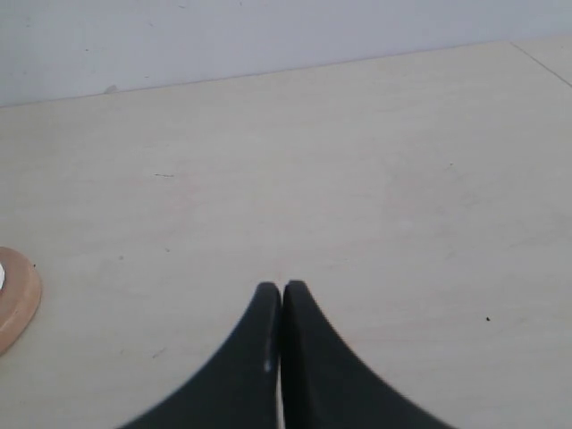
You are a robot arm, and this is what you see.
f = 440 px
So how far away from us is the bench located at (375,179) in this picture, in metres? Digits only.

0.421

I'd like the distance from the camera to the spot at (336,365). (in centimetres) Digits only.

7.7

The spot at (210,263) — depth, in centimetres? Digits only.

35.7

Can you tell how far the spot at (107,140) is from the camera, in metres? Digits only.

0.540

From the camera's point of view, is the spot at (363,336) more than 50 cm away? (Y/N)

N.

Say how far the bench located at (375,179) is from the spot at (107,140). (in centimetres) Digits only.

32.9

